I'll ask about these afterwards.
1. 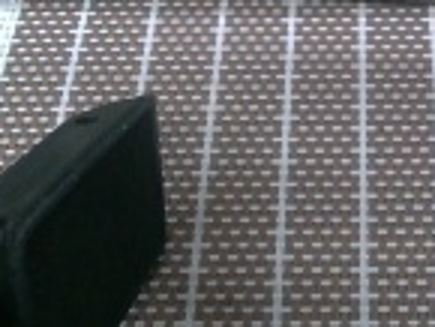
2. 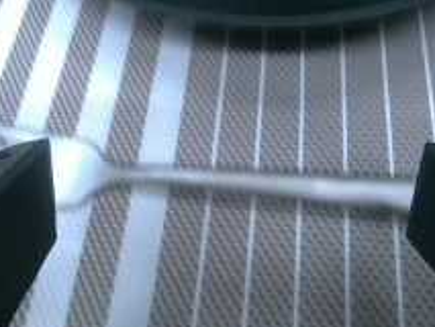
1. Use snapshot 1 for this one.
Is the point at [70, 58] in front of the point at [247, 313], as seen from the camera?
Nope
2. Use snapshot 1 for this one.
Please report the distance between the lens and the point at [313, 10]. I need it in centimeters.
11.9
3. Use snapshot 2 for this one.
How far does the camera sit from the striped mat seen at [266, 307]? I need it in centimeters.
12.0
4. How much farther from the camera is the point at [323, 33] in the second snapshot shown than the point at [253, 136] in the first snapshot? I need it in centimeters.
4.3
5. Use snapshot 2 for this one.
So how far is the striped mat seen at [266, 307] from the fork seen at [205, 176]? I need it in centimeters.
4.0
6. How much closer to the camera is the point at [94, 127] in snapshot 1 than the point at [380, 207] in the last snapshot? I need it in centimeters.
4.2
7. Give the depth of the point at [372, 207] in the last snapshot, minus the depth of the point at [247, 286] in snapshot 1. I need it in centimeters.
2.5
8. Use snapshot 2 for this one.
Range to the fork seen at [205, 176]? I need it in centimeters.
13.1
